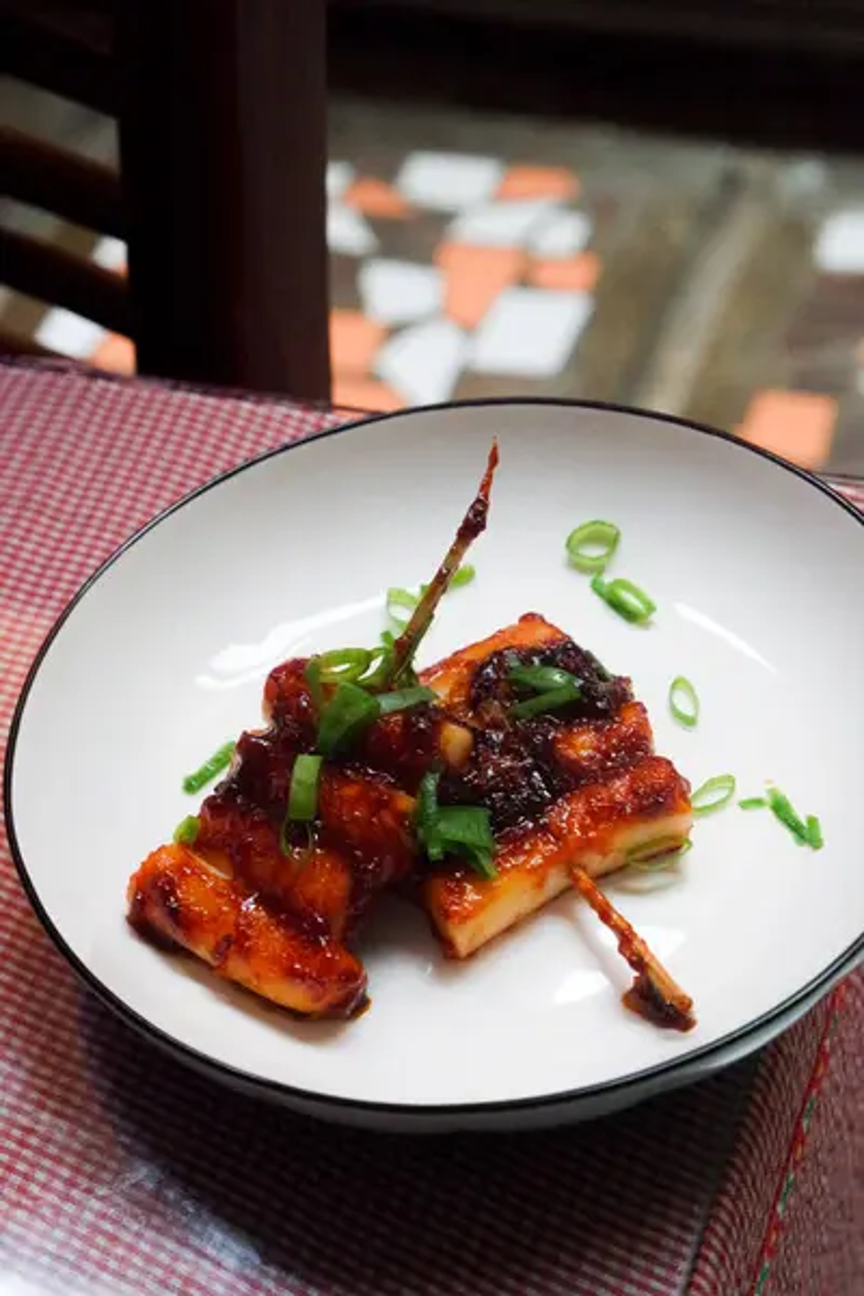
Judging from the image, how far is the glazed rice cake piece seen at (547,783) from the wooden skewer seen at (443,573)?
roughly 5.4 cm
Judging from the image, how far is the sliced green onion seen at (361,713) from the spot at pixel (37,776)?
roughly 8.1 cm
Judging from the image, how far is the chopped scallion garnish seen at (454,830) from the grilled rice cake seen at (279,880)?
roughly 3.9 cm
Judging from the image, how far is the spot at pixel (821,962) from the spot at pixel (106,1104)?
roughly 15.8 cm
